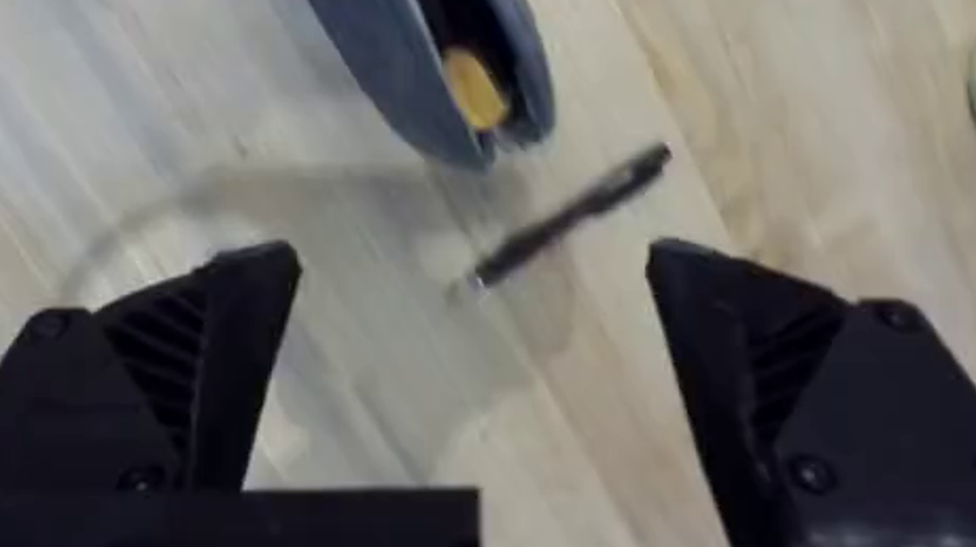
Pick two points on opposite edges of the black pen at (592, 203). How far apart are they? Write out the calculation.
Physical size ≈ 13.2 cm
Endpoints: (468, 283), (670, 154)
Size in the image = √((670 − 468)² + (283 − 154)²) = 240 px
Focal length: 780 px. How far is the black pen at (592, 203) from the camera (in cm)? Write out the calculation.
Distance = focal length × physical size ÷ size in the image = 780 × 13.2 ÷ 240 = 42.9 cm
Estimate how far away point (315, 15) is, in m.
0.38
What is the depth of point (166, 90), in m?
0.37
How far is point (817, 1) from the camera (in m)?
0.45
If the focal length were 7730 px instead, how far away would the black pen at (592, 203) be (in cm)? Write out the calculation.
Distance = focal length × physical size ÷ size in the image = 7730 × 13.2 ÷ 240 = 425.1 cm
